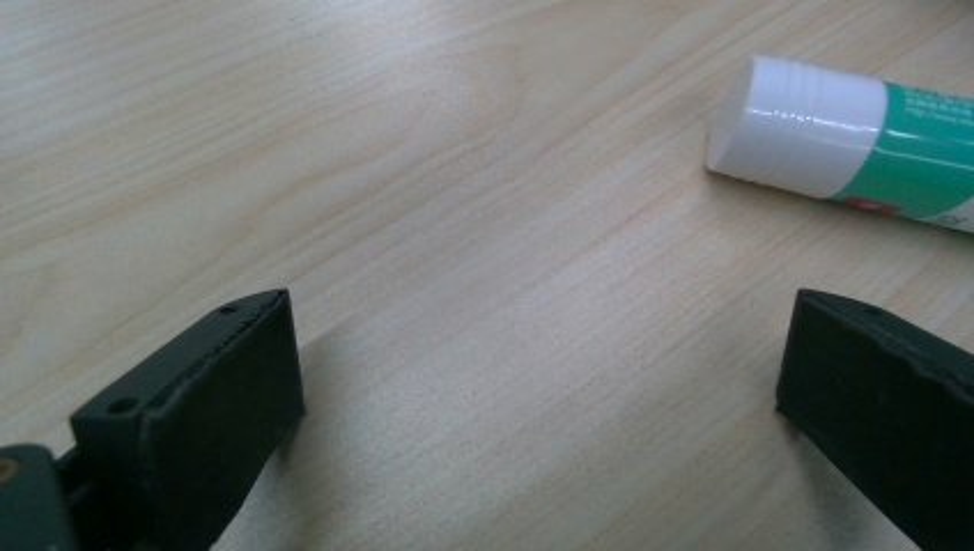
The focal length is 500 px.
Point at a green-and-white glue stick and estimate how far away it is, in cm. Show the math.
Location: (857, 141)
Edge pixels: (838, 197), (865, 76)
Size in pixels = √((865 - 838)² + (197 - 76)²) = 124 px
Physical size ≈ 2.5 cm
Distance = focal length · physical size / size in pixels = 500 · 2.5 / 124 = 10.1 cm
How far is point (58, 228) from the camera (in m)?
0.118
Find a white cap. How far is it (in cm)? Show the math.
Location: (802, 111)
Edge pixels: (782, 186), (812, 66)
Size in pixels = √((812 - 782)² + (186 - 66)²) = 124 px
Physical size ≈ 2.5 cm
Distance = focal length · physical size / size in pixels = 500 · 2.5 / 124 = 10.1 cm
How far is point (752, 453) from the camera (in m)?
0.094
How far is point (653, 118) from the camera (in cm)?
13.1
